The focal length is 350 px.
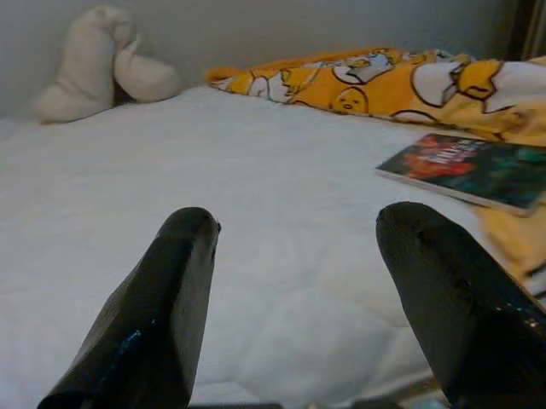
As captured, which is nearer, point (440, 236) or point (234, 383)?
point (440, 236)

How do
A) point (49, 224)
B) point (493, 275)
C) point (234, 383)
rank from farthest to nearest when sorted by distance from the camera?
point (49, 224) > point (234, 383) > point (493, 275)

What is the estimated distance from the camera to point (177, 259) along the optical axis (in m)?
0.07

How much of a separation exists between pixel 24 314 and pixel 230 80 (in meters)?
1.00

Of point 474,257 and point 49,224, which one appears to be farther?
point 49,224

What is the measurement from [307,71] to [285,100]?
3.85 inches

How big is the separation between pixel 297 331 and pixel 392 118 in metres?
0.53

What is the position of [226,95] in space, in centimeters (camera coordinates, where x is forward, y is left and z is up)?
(115.0, 15.2, 35.6)

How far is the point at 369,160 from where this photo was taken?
22.25 inches

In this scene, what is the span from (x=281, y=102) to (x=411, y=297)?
3.068ft

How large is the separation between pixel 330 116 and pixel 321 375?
61.8 cm

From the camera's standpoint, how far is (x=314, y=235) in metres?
0.42

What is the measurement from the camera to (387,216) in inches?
3.96

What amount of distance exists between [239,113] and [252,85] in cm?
19.1

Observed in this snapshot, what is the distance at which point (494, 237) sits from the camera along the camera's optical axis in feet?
1.21

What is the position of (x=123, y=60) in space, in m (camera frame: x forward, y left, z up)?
(1.152, 0.495, 0.474)

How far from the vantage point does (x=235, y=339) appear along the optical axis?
12.69 inches

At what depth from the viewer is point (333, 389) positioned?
302 millimetres

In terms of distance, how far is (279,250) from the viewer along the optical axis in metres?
0.41

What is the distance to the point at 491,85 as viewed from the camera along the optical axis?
22.05 inches

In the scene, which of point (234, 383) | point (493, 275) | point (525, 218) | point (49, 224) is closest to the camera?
point (493, 275)

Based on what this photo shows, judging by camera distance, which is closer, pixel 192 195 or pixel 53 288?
pixel 53 288

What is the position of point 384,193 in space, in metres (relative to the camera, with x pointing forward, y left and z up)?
(0.470, -0.151, 0.012)
